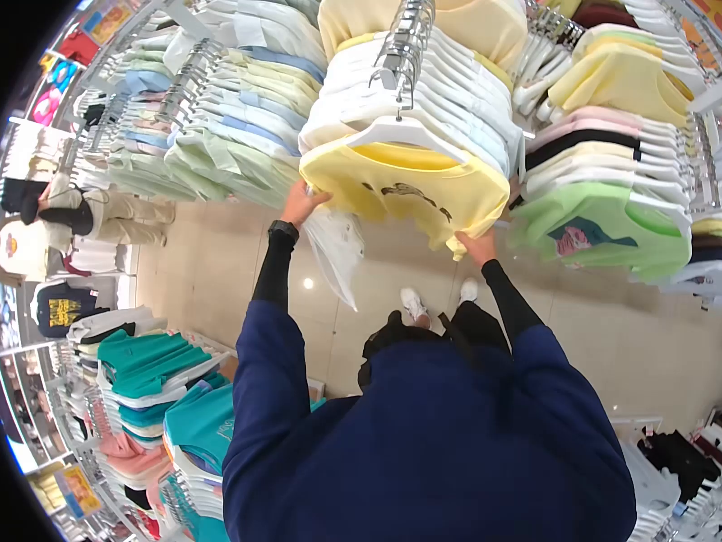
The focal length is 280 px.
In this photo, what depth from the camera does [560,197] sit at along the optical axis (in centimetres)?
42.1

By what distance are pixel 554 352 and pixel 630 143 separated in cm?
43.2

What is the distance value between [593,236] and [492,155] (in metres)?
0.40

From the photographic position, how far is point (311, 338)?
1640 millimetres

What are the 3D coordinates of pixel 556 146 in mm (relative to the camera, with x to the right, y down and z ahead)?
(409, -280, 443)

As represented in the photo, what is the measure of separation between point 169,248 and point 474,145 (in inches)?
99.55

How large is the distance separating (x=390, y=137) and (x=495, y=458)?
437mm

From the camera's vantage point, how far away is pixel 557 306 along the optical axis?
1.25 metres

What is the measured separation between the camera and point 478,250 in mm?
529

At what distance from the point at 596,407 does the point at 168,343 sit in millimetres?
1577

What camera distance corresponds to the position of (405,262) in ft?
4.94

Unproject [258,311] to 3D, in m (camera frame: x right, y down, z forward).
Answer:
(-0.170, 0.065, 0.432)

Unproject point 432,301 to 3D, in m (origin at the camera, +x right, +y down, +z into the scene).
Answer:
(0.376, 0.162, 1.432)

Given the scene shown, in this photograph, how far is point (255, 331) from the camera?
1.328 ft

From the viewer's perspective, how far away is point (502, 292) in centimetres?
49.3

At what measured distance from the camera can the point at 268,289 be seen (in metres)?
0.46

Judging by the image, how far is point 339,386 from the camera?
5.148 ft

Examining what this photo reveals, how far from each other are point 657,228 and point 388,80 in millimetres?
620
